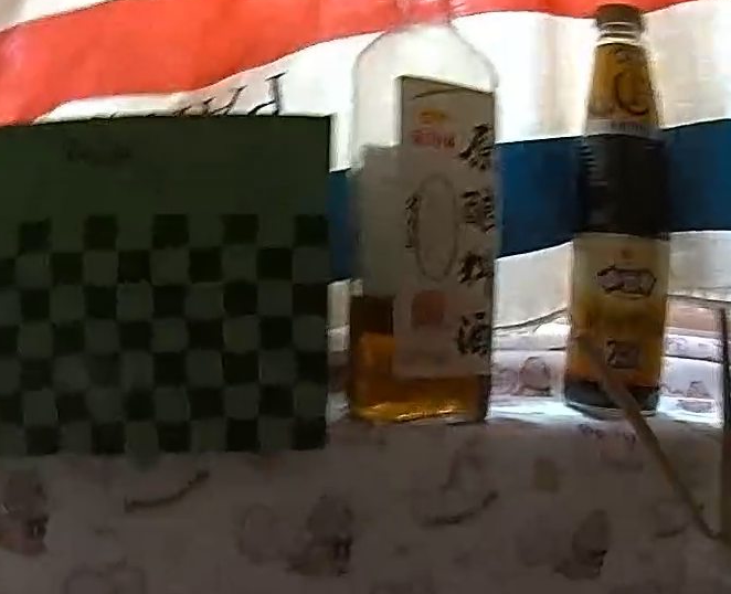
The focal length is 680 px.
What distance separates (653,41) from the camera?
374 mm

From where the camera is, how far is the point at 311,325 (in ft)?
0.85

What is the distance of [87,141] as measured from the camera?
0.24 m

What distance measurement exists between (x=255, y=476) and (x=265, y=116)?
0.475 feet

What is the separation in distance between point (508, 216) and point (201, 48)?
197 mm

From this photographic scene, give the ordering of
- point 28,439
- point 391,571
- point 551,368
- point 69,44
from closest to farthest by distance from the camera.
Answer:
1. point 28,439
2. point 391,571
3. point 69,44
4. point 551,368

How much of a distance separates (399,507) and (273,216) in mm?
135

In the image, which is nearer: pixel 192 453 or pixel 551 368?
pixel 192 453

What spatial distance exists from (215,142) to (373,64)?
10.5 cm

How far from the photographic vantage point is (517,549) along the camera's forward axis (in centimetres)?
29.9

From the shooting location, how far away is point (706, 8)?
34.2 cm

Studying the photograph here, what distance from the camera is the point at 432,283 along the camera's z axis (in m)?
0.31

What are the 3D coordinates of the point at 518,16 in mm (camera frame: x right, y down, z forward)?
(87, -166, 363)

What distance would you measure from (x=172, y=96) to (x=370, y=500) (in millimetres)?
252

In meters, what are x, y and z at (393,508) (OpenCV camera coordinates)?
(0.013, 0.091, 0.285)

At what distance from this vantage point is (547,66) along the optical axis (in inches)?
14.69

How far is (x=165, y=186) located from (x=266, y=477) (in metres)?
0.12

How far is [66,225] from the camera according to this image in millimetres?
237

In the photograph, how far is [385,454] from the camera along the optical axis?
0.29 m

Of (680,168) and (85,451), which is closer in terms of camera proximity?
(85,451)

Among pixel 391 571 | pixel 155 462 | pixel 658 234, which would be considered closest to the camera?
pixel 155 462

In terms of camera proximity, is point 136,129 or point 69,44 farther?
point 69,44

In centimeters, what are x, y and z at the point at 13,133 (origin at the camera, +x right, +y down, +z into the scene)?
(-13.1, -7.0, 23.2)
